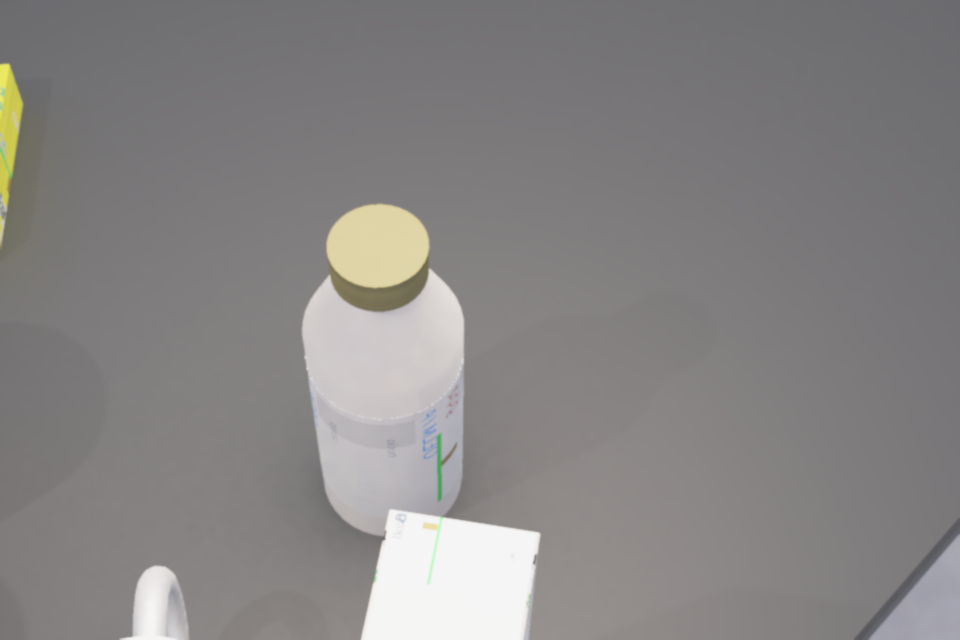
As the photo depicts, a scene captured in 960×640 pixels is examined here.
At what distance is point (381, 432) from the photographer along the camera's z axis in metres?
0.51

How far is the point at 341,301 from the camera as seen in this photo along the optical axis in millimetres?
475

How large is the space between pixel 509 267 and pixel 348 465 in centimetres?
13.8

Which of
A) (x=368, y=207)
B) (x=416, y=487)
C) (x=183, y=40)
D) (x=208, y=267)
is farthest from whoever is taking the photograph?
(x=183, y=40)

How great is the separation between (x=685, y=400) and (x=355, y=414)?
15.8 cm

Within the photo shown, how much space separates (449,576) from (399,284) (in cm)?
9.8

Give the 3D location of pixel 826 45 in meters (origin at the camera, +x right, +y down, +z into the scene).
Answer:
(0.155, -0.123, 0.707)

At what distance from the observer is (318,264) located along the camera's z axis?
0.64 meters

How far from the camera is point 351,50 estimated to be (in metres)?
0.70

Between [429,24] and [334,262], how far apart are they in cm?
27.5

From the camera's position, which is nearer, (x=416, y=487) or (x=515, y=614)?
(x=515, y=614)

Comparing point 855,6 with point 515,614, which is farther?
point 855,6

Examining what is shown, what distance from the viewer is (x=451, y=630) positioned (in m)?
0.39

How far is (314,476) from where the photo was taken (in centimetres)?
58.5

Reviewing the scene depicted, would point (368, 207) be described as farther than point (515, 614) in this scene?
Yes

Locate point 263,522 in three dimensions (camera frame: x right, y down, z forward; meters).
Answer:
(-0.079, 0.074, 0.575)

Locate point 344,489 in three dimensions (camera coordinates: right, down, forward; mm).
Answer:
(-47, 59, 552)

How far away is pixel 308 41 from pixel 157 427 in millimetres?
202

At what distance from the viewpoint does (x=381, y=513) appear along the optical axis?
557 millimetres

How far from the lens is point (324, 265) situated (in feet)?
2.09

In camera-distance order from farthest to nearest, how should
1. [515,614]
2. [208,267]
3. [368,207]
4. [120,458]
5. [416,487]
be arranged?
[208,267] > [120,458] > [416,487] > [368,207] > [515,614]

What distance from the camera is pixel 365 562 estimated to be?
0.57 meters

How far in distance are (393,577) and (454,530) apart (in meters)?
0.02
